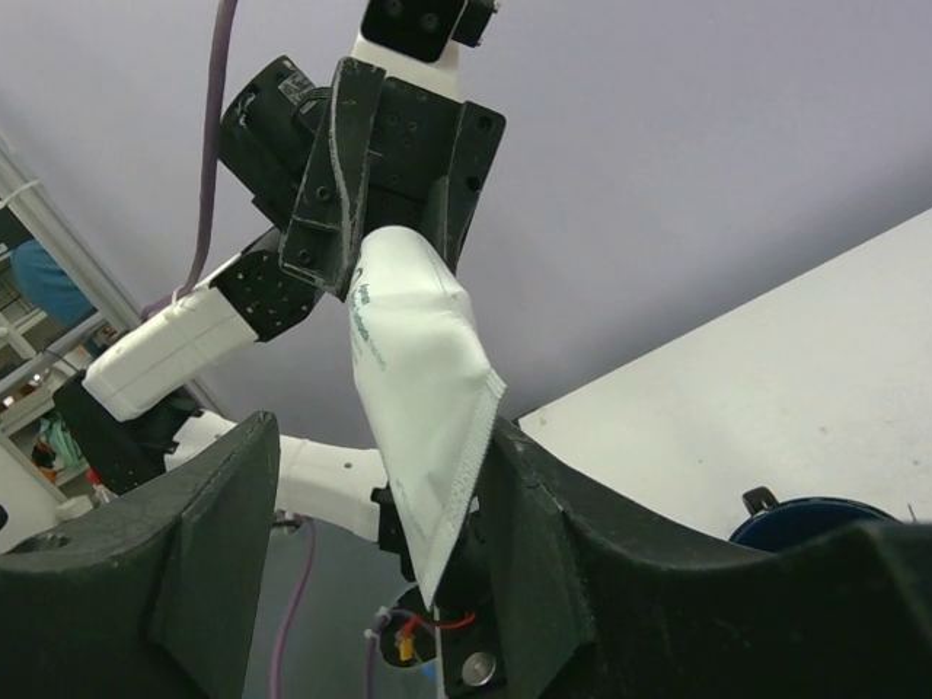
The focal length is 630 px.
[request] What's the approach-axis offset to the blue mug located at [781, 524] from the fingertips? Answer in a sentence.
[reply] The fingertips would come level with the blue mug located at [781, 524] after a forward move of 7 centimetres.
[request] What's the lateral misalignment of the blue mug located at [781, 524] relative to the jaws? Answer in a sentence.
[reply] To line the gripper up with the blue mug located at [781, 524], it needs to move 22 centimetres right.
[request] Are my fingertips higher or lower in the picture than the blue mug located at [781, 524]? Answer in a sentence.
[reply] The fingertips are higher in the picture.
